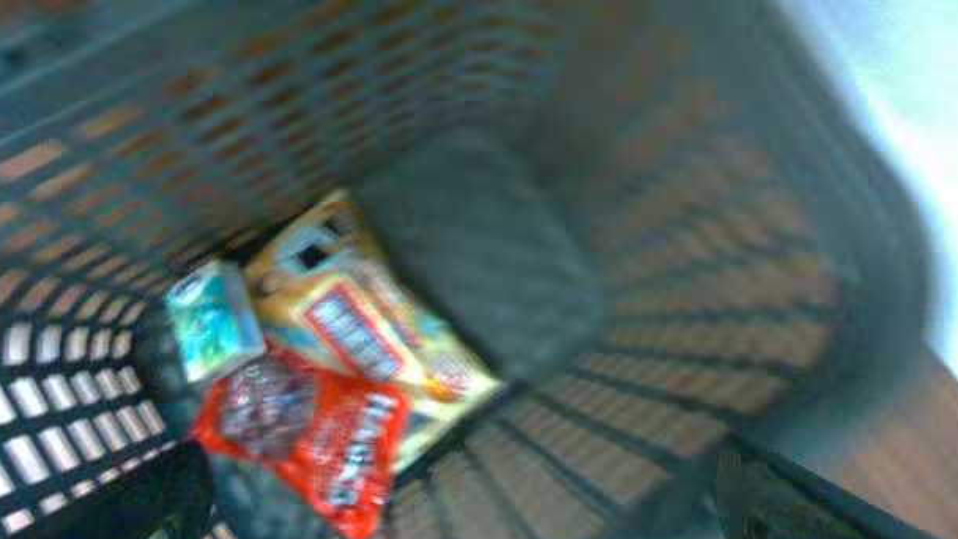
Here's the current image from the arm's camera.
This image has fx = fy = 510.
**Relative to the grey basket near (638, 207), is steering to the right a move away from or toward it?**
Toward

**Which way must the camera pan, right or left, for the grey basket near (638, 207) to leave the frame without ever passing the middle?**
Left

